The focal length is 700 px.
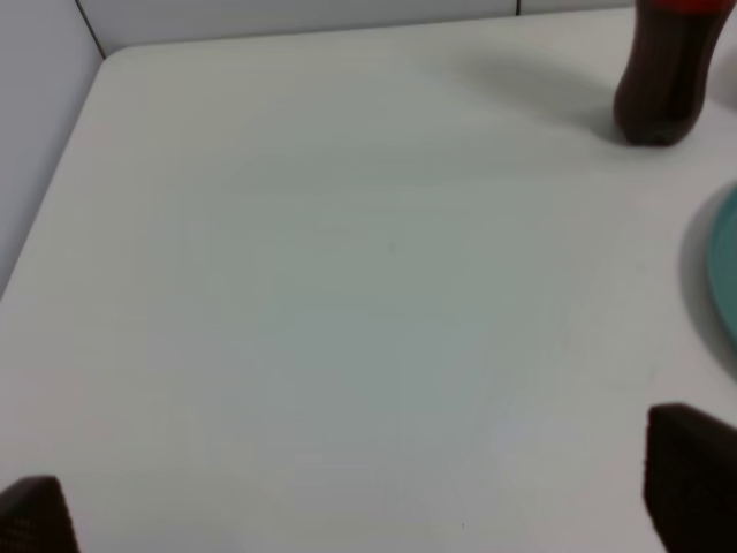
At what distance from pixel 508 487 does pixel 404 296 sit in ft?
0.462

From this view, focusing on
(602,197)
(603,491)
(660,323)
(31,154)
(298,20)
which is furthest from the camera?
(298,20)

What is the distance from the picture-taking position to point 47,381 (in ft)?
1.460

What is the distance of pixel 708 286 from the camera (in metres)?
0.436

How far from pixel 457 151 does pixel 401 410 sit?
229 mm

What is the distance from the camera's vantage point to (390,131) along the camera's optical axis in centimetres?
56.9

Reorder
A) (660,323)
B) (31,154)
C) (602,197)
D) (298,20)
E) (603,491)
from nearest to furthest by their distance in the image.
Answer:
(603,491), (660,323), (602,197), (31,154), (298,20)

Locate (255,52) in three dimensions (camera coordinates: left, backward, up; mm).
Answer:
(106, -664, 207)

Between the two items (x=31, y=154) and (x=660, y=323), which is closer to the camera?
(x=660, y=323)

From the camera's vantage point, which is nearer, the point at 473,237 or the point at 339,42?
the point at 473,237

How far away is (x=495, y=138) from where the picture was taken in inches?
21.69

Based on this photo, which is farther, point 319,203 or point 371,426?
point 319,203

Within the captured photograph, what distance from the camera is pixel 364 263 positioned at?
481 mm

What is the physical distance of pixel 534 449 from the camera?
1.251 feet

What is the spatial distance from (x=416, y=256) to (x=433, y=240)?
0.019 meters

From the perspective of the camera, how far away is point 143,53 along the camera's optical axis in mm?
684

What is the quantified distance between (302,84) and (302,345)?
0.919 ft

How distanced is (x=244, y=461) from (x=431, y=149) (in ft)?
0.925

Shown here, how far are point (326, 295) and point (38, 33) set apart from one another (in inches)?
13.93

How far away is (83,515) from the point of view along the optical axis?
0.385 m

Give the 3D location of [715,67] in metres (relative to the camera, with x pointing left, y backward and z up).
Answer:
(-0.287, -0.583, 0.169)

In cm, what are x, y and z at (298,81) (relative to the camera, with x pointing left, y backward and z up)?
(6.1, -62.7, 17.0)

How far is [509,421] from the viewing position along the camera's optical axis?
394 mm
